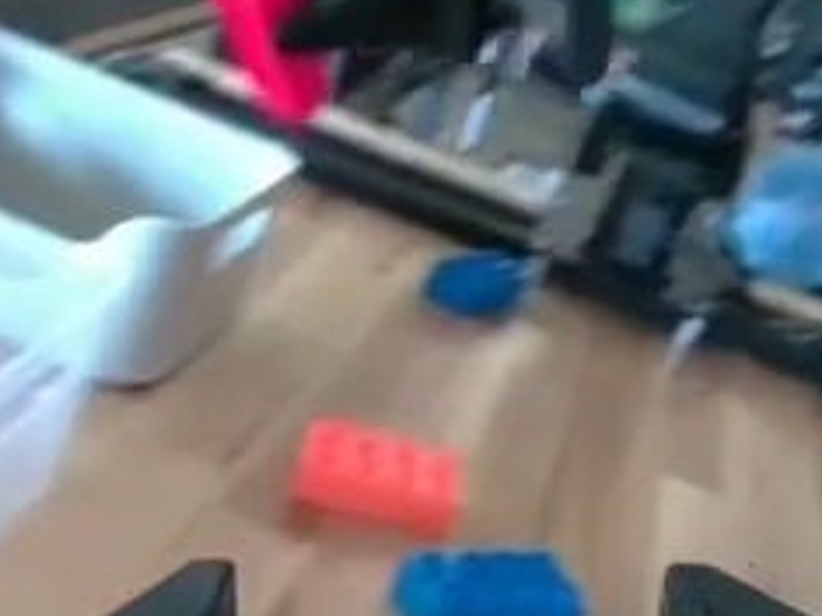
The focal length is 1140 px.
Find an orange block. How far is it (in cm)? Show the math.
Location: (383, 481)
Edges: (297, 455), (459, 498)
Size in pixels = √((459 − 297)² + (498 − 455)²) = 168 px
Physical size ≈ 6.7 cm
Depth = focal length × physical size / size in pixels = 1140 × 6.7 / 168 = 45.5 cm
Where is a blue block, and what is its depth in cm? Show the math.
Location: (484, 603)
Edges: (393, 602), (582, 602)
Size in pixels = 582 − 393 = 189 px
Physical size ≈ 6.9 cm
Depth = focal length × physical size / size in pixels = 1140 × 6.9 / 189 = 41.6 cm
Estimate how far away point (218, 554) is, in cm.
40.5
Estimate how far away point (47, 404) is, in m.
0.365
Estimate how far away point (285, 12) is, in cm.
41.9
